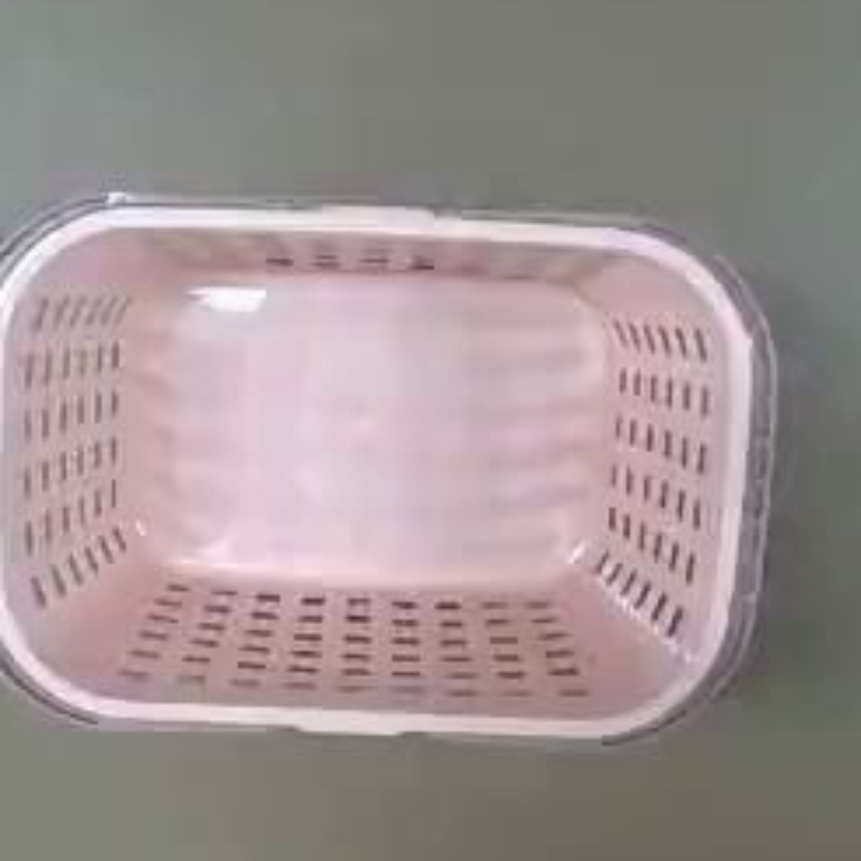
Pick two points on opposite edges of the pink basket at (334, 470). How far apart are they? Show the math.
Physical size ≈ 19.9 cm
Opposite edges: (355, 733), (373, 208)
Size in the image = √((373 - 355)² + (733 - 208)²) = 525 px
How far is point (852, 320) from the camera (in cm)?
66.9
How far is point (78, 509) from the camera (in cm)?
60.0
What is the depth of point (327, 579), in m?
0.680
